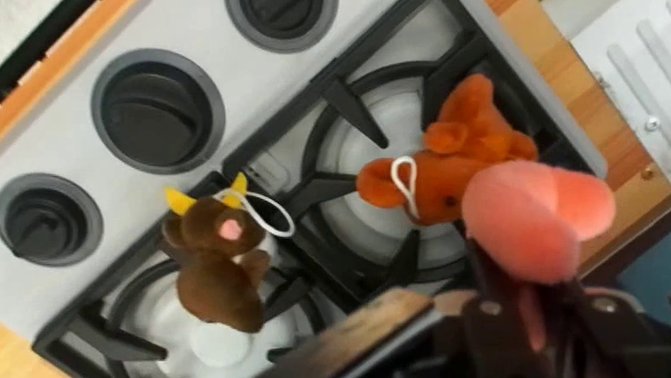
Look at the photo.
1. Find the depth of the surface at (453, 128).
263 mm
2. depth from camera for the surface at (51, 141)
309 mm
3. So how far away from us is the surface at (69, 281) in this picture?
336 mm
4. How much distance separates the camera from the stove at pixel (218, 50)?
294 mm
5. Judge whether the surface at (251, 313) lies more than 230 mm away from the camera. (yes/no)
yes
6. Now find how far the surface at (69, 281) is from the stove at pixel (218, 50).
142 mm
